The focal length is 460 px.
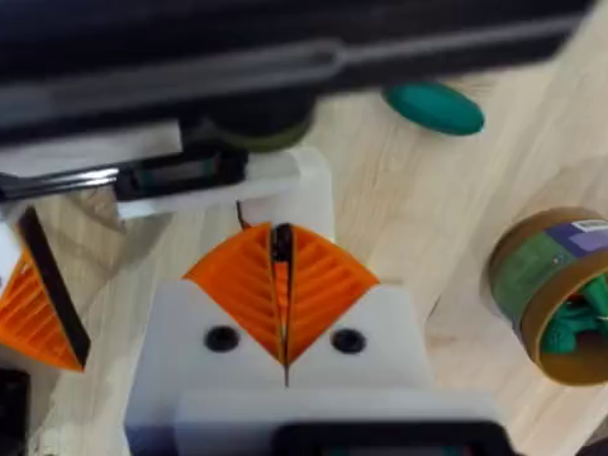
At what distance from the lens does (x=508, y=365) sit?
55.5cm

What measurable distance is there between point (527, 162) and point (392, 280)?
16.2cm

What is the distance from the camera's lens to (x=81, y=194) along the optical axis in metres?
0.36

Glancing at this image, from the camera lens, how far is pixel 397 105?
36.1 centimetres

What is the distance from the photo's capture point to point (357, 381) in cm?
11.2

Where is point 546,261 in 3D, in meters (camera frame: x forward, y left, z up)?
(0.406, -0.204, -0.028)

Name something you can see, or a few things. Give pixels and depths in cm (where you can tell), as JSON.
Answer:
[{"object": "white block", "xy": [300, 171], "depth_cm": 20.7}, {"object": "dark green vegetable", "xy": [433, 107], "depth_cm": 35.5}, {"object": "tan bucket", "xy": [573, 298]}]

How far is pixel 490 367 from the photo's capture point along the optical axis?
1.809ft

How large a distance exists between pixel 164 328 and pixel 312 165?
0.11 meters

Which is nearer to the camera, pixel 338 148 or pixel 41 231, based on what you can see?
pixel 41 231

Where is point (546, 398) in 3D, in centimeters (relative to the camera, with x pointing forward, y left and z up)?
(59.7, -29.9, -21.1)

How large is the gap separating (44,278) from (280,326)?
0.460ft

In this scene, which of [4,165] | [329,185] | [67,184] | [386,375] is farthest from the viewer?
[329,185]

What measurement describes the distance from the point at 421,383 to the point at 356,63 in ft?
0.27

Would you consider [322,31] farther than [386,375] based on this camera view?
No

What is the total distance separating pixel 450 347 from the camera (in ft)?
1.71

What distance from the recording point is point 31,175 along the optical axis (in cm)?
17.7

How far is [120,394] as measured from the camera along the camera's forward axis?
46.8 cm
